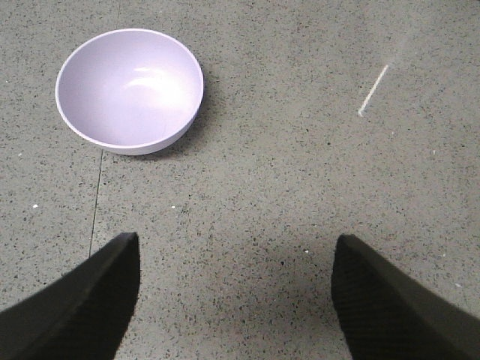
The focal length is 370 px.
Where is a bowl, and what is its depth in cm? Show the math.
Position in the image: (129, 88)
Opposite edges: (68, 58), (192, 120)
Size in pixels = √((192 - 68)² + (120 - 58)²) = 139 px
Actual size ≈ 13.5 cm
Depth = focal length × actual size / size in pixels = 370 × 13.5 / 139 = 35.9 cm
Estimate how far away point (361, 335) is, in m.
0.098
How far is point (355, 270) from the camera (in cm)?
10.2
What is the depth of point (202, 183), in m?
0.372
